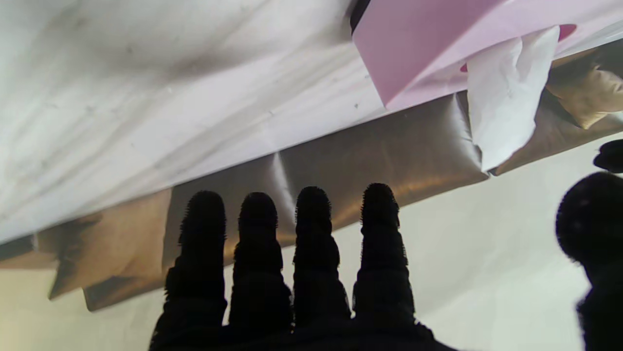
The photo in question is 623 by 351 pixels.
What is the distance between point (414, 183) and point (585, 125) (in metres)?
0.414

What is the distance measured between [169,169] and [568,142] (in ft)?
2.531

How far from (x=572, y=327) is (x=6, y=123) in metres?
0.847

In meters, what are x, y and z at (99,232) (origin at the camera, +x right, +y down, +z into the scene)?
(-0.372, 0.099, 0.465)

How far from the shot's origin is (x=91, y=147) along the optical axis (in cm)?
25.7

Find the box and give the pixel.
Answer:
(419, 44)

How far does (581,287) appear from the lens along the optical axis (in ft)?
1.667

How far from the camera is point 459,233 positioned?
1.674 feet

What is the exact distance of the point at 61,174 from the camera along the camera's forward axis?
0.291m

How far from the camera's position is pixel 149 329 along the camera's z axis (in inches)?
16.92

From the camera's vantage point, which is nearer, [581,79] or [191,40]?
[191,40]

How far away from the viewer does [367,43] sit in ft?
0.621

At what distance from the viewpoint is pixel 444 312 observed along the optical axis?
48.6 centimetres

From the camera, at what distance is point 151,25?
0.148 meters

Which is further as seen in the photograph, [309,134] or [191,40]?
[309,134]

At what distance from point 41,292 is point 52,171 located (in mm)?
310

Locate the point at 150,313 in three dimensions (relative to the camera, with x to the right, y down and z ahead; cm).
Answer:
(-26.4, 22.7, 43.6)

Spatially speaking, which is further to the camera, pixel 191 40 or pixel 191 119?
pixel 191 119
